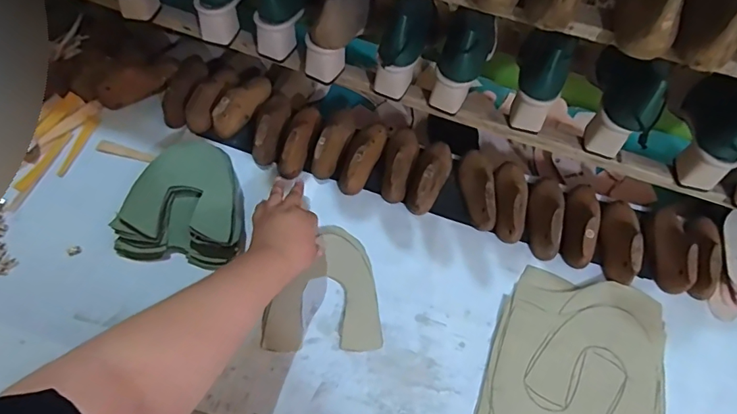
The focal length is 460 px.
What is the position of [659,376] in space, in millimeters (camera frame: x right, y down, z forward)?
(380, 221, 598)

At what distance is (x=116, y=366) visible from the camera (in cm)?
36.0

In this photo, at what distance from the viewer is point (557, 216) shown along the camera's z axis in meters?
0.658

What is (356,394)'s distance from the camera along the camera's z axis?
586 mm

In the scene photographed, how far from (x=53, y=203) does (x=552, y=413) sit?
764 millimetres

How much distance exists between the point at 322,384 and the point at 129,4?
2.038 ft

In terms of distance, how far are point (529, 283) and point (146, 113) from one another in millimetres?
679

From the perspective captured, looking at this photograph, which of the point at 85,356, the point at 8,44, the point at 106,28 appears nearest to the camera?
the point at 85,356

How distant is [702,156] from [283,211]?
1.766 ft

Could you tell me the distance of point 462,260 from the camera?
0.681m

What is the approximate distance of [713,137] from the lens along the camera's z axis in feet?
1.868

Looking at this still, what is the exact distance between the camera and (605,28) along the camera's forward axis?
482 mm

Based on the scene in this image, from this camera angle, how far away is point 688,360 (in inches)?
24.51

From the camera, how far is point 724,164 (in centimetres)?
57.8

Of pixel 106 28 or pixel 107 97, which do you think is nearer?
pixel 107 97

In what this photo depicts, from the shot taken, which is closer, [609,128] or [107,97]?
[609,128]

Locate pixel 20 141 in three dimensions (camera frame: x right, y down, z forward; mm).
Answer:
(-643, -121, 849)

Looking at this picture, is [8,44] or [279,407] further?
[8,44]

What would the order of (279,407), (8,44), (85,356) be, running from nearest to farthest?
(85,356)
(279,407)
(8,44)

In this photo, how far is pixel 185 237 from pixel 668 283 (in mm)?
687

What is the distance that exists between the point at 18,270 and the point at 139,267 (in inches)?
6.79

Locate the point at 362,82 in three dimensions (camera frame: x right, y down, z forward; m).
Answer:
(-0.009, -0.191, 0.702)

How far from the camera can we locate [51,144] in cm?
74.6
